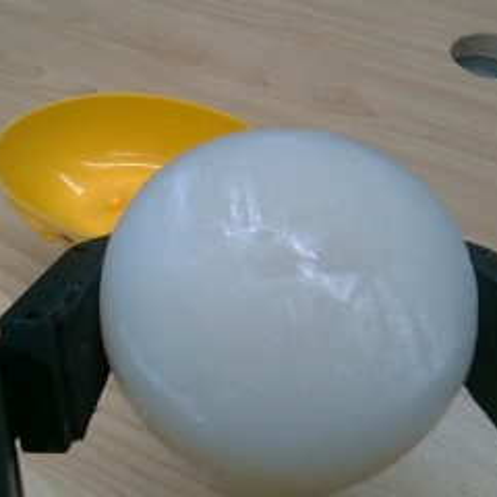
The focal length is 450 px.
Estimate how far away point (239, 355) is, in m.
0.068
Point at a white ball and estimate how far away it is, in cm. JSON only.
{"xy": [288, 284], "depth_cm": 7.1}
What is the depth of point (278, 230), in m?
0.074
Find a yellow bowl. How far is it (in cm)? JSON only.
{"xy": [81, 150], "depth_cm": 20.7}
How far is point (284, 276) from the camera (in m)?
0.072
